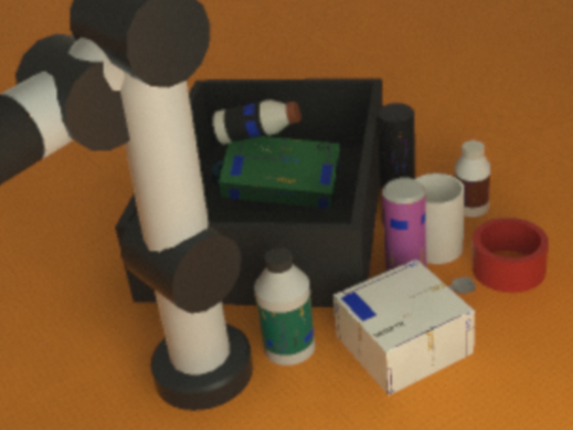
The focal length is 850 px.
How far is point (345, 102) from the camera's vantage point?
4.396 feet

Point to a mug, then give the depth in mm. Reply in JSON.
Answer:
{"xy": [443, 217], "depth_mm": 1081}

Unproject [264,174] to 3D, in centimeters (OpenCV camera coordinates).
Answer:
(-3.1, -5.9, 123.7)

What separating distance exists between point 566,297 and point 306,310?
33.2 centimetres

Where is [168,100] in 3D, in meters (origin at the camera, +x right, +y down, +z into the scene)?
(-0.106, -0.103, 0.773)

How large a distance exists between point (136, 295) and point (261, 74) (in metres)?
0.664

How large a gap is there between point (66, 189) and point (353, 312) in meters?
0.598

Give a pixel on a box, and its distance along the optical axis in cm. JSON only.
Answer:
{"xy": [281, 172], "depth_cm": 123.8}

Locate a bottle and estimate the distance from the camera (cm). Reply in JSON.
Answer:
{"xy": [255, 121], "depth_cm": 122.2}

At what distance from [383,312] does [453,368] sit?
10.3 centimetres

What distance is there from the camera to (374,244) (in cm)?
117.1

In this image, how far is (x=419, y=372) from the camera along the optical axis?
0.954 m

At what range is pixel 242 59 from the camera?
170.9 centimetres

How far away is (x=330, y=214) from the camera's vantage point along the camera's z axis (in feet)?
4.051

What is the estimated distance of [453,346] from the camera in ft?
3.152

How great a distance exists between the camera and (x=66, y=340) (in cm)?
107.5

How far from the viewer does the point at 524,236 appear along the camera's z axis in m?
1.105
